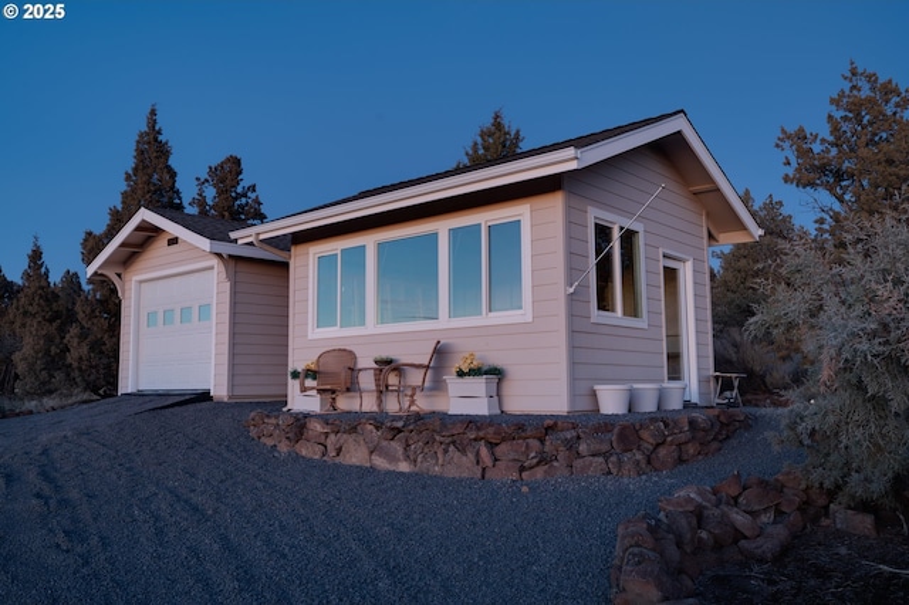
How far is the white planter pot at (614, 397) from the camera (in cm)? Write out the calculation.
Edges: (593, 389), (630, 389)
Real span ≈ 36.4 cm
Apparent span = 630 - 593 = 37 px
Focal length ≈ 730 px
Distance = focal length * real span / apparent span = 730 * 36.4 / 37 = 718.2 cm
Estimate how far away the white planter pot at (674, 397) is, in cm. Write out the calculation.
Edges: (672, 381), (672, 410)
Real span ≈ 32.0 cm
Apparent span = 410 - 381 = 29 px
Distance = focal length * real span / apparent span = 730 * 32.0 / 29 = 805.5 cm
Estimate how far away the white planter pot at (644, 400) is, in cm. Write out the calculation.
Edges: (630, 398), (659, 398)
Real span ≈ 30.4 cm
Apparent span = 659 - 630 = 29 px
Distance = focal length * real span / apparent span = 730 * 30.4 / 29 = 765.2 cm
